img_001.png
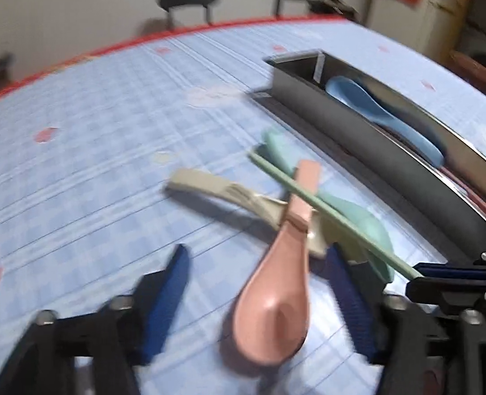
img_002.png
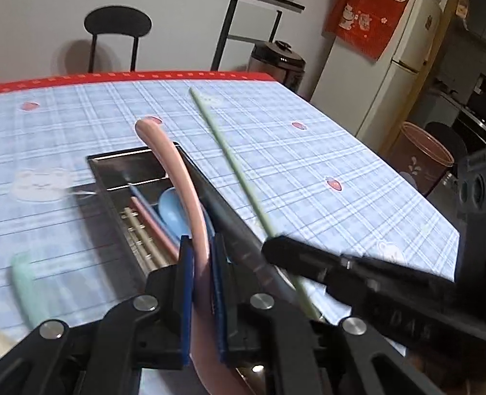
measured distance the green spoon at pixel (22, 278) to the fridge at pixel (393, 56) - 72.6 inches
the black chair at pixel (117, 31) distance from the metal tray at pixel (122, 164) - 34.5 inches
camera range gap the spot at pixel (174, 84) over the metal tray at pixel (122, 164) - 9.3 inches
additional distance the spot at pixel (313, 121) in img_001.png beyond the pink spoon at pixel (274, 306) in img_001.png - 4.8 inches
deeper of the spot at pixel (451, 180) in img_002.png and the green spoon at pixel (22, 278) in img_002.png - the spot at pixel (451, 180) in img_002.png
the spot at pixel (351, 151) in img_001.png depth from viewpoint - 9.1 inches
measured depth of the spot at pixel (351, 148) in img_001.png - 9.0 inches
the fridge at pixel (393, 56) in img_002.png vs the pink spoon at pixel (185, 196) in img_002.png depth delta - 51.4 inches
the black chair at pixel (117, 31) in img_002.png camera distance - 34.1 inches
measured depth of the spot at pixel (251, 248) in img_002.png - 9.1 inches
